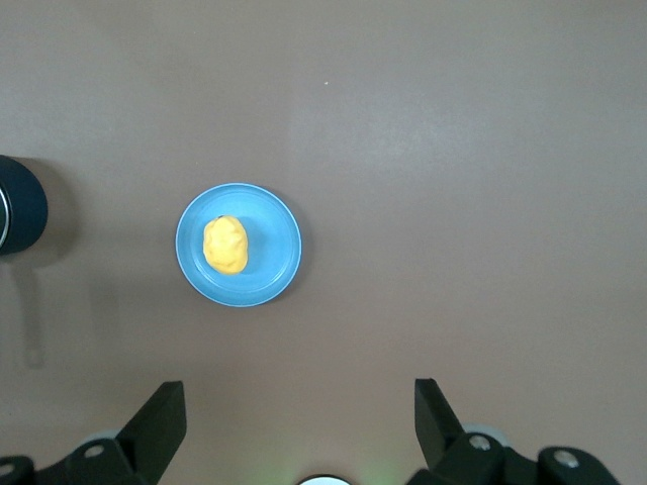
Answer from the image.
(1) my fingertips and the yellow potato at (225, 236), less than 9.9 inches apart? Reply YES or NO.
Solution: NO
